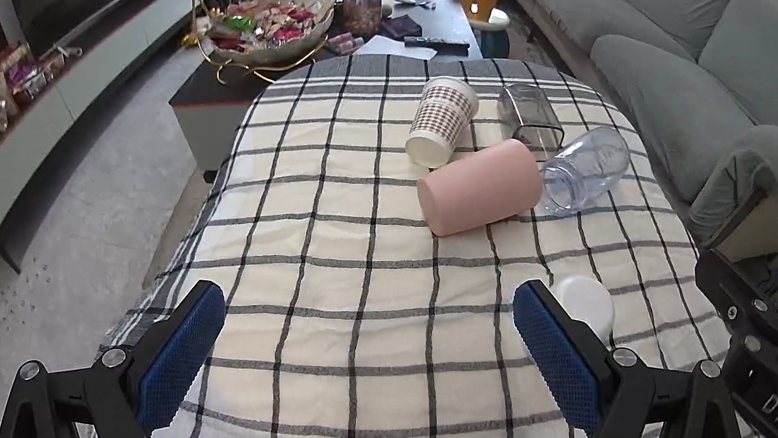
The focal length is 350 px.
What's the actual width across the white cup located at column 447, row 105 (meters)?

0.055 meters or so.

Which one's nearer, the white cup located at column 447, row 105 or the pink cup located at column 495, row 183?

The pink cup sits closer.

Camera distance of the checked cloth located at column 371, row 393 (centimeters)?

Around 24.2 centimeters.

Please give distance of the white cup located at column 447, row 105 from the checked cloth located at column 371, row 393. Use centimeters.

That's roughly 30.4 centimeters.

